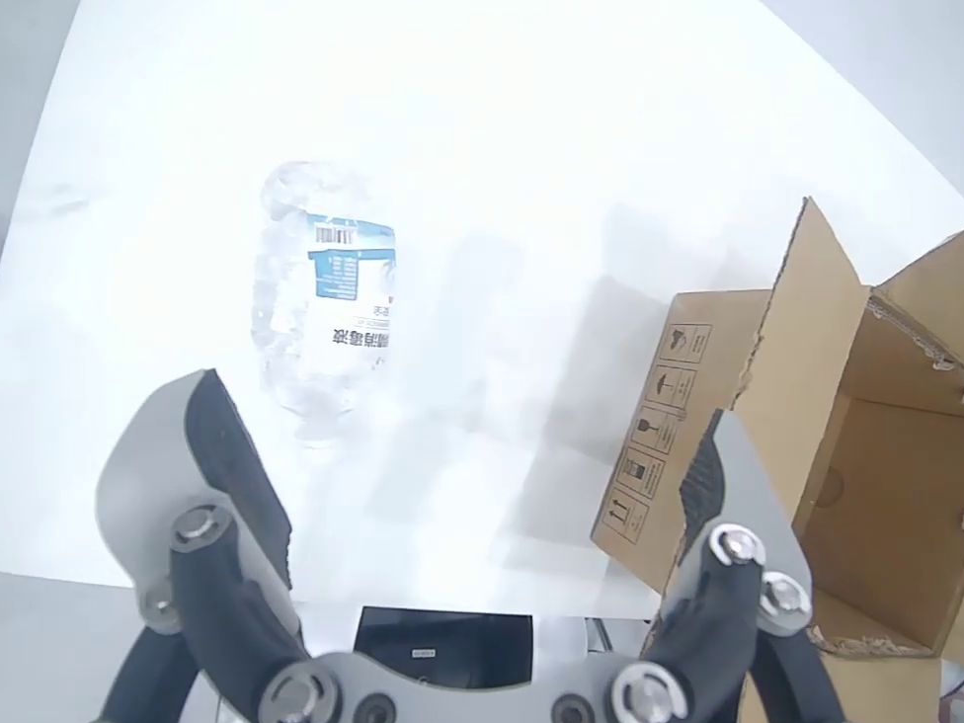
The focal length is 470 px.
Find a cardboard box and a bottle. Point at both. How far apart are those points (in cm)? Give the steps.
Cardboard box: at (949, 526), depth ≈ 42.0 cm
Bottle: at (326, 263), depth ≈ 25.9 cm
Offset in the image plane ≈ 56.3 cm
Depth offset = 42.0 - 25.9 = 16.1 cm
Total distance = √(offset in the image plane² + depth offset²) = √(56.3² + 16.1²) = 58.6 cm
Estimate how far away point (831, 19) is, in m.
1.28
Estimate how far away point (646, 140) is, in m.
0.39
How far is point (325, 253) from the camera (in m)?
0.26
